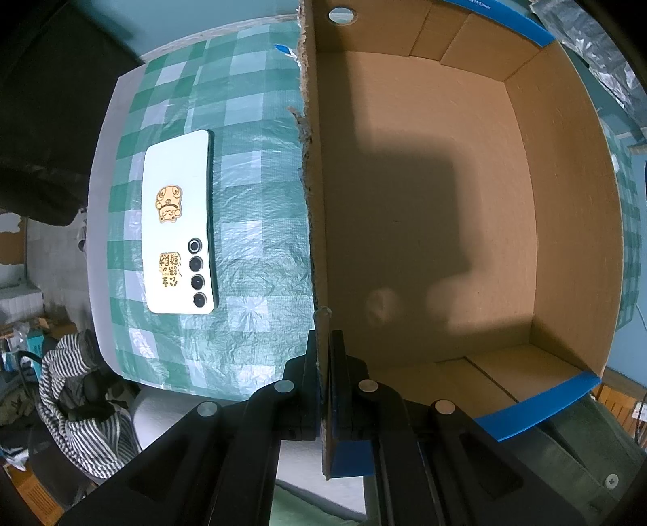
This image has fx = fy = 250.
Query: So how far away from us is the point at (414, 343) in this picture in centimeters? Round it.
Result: 19 cm
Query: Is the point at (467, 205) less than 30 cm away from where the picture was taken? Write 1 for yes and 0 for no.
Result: 1
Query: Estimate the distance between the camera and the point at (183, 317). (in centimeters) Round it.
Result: 20 cm
